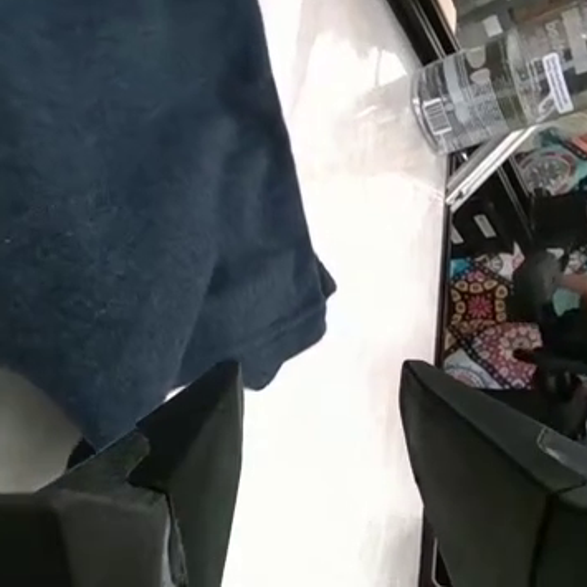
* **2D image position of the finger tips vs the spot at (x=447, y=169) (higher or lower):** lower
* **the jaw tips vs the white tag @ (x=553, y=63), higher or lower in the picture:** lower
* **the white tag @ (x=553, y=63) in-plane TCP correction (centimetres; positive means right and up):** [20.2, 8.3]
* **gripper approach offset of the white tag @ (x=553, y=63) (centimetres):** 34.3
